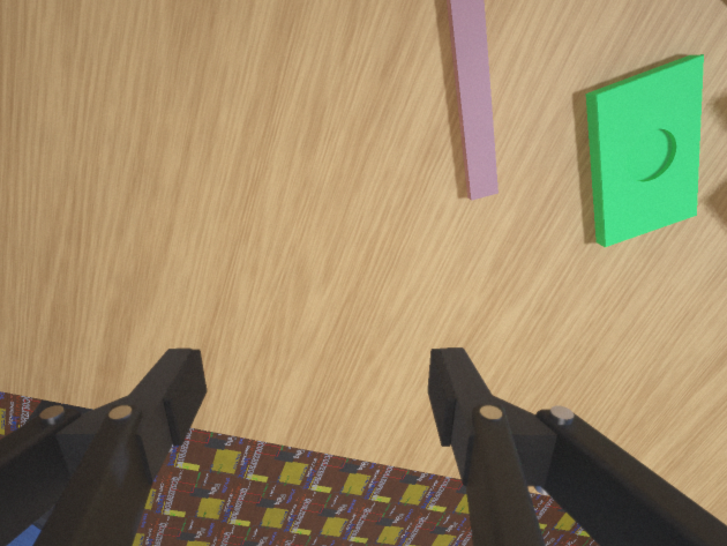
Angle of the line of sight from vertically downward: 25°
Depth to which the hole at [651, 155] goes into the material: 0.4 cm
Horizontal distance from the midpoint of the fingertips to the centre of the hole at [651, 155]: 21.7 cm
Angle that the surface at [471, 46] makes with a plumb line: 90°
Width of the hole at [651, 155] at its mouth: 3.1 cm
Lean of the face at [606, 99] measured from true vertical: 90°
